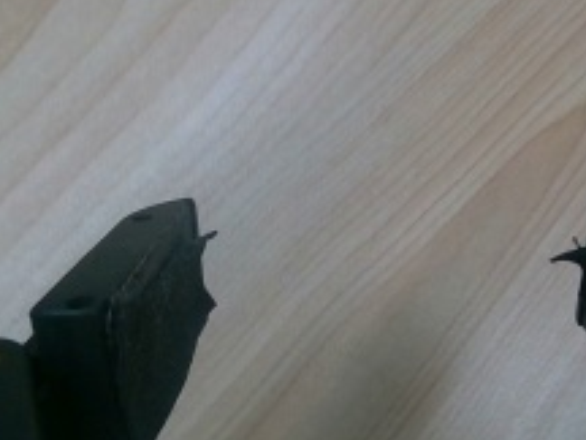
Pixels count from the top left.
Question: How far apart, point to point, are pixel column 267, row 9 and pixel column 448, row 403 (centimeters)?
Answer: Best guess: 11.5 centimeters.

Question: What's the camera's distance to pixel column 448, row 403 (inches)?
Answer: Somewhere near 5.1 inches.

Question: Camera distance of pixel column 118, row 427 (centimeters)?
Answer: It's 7.6 centimeters away.

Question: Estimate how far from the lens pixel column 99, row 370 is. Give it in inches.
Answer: Approximately 2.9 inches.

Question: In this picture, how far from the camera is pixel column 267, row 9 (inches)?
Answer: About 6.6 inches.

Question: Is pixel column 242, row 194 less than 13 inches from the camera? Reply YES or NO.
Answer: YES

